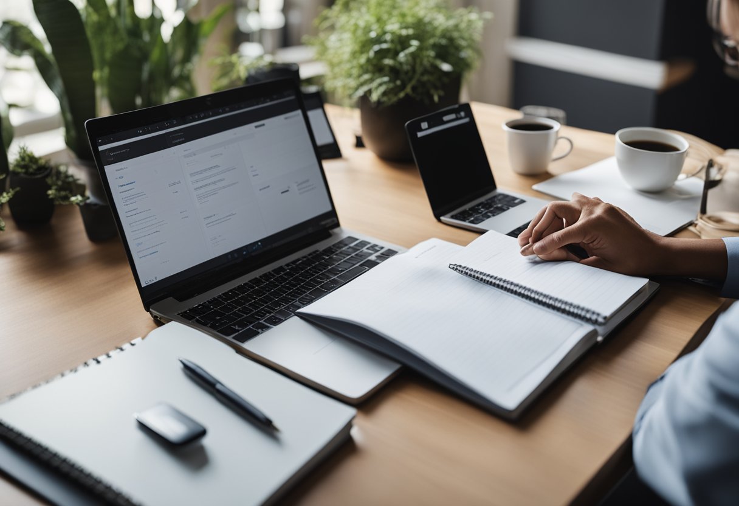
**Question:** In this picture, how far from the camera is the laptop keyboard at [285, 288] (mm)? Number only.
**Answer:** 1080

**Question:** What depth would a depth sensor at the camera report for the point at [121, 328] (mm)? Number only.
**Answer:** 1037

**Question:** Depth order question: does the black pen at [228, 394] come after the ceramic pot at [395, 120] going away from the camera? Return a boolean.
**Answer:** false

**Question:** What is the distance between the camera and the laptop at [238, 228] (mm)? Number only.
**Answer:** 1108

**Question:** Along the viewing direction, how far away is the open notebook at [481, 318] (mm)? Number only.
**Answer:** 978

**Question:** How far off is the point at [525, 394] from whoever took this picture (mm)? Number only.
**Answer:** 892

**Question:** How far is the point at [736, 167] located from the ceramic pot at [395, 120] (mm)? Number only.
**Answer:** 468

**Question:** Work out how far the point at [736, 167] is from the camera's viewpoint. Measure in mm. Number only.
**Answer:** 1243

